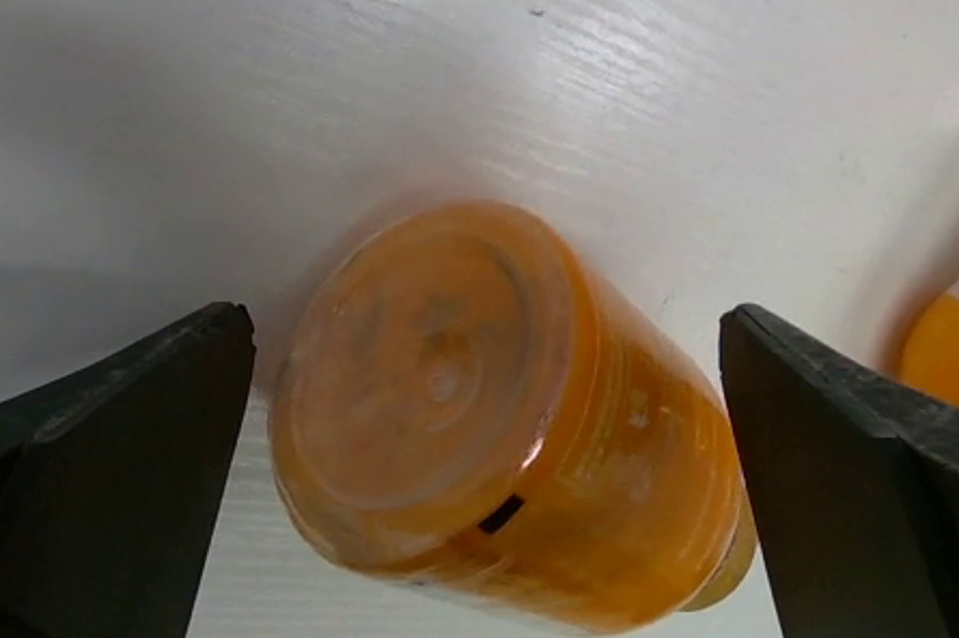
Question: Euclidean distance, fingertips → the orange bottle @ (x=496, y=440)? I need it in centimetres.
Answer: Distance is 3.6 cm.

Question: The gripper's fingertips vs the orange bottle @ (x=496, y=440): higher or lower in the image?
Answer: The gripper's fingertips are higher in the image.

